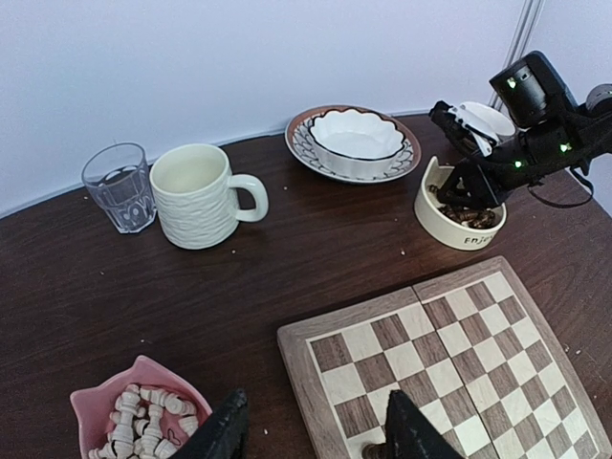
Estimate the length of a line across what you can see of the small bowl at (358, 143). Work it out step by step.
True span ≈ 13.2 cm
Opposite edges: (312, 139), (402, 149)
Span in the image = √((402 − 312)² + (149 − 139)²) = 91 px
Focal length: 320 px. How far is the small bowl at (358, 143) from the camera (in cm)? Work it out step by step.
Distance from the camera = focal length × true span / span in the image = 320 × 13.2 / 91 = 46.4 cm
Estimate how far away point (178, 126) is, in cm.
46.3
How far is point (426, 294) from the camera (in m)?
0.32
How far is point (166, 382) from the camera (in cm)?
23.4
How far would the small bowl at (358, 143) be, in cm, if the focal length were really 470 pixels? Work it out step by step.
Distance from the camera = focal length × true span / span in the image = 470 × 13.2 / 91 = 68.2 cm
